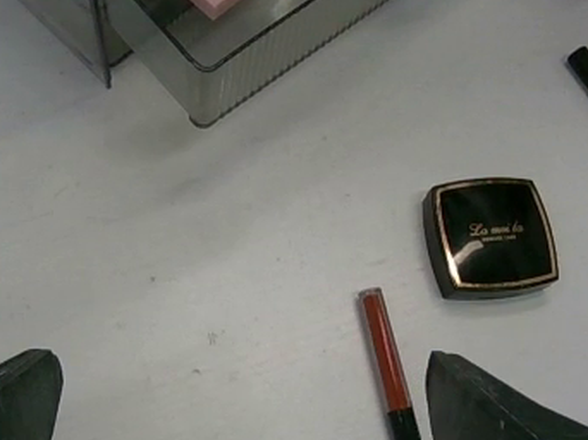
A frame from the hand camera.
Question: Is the black compact @ column 489, row 232 wider than what fits between fingers that open to 3.5 cm? Return a boolean.
Answer: True

Question: Considering only horizontal position, should the black compact @ column 489, row 232 be moved right or left to be centred in the frame?
Answer: Left

